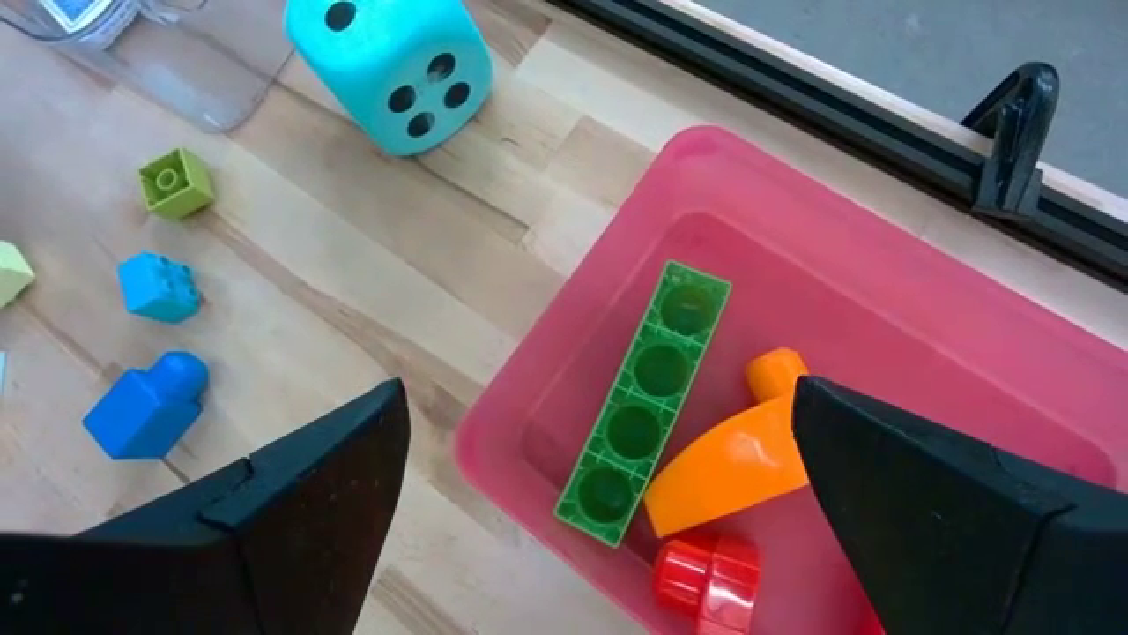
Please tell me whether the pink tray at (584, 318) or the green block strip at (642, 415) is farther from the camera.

The pink tray is the more distant one.

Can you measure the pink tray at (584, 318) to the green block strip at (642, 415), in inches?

Around 2.8 inches, point to point.

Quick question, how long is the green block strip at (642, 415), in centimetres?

Best guess, 12.6 centimetres.

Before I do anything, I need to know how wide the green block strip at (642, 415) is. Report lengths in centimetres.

Something like 3.2 centimetres.

